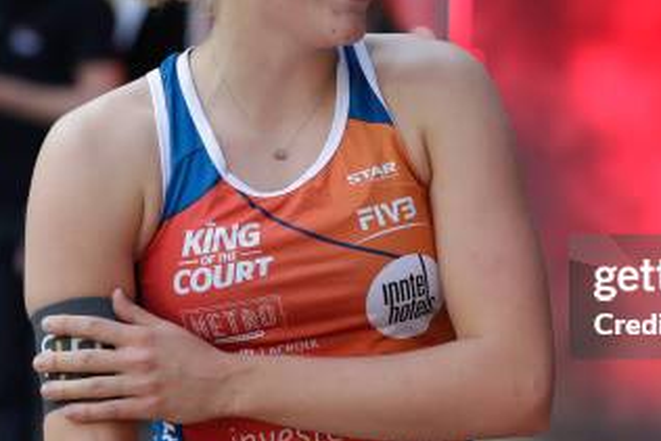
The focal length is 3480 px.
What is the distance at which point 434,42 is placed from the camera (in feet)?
15.4

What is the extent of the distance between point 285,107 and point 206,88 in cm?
12

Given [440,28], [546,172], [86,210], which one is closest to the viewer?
[86,210]

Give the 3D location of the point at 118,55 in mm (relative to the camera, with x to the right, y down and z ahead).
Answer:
(-653, -509, 10749)

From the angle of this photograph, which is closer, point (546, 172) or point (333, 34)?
point (333, 34)

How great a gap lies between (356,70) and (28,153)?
20.7 feet

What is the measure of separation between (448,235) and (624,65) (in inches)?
368

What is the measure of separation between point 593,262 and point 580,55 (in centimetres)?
909

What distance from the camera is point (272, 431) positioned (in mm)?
4437

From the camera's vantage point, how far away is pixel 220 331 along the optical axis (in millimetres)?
4413

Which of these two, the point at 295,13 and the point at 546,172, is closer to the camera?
the point at 295,13

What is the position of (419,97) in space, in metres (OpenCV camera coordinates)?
(0.12, -0.16, 4.53)

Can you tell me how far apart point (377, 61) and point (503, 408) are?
555 mm

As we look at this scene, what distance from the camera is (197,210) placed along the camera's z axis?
4396 mm

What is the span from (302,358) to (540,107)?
9.90 meters

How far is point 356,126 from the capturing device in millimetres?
4500

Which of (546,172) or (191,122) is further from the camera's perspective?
(546,172)

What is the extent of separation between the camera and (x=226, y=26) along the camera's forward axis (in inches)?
186

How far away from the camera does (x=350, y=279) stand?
4379 mm

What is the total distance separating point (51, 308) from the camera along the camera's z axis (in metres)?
4.31

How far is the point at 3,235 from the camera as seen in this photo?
35.8 ft

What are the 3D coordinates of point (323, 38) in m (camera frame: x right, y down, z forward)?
(-0.01, -0.23, 4.50)

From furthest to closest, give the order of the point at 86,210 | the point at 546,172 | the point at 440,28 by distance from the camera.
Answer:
the point at 546,172 > the point at 440,28 > the point at 86,210
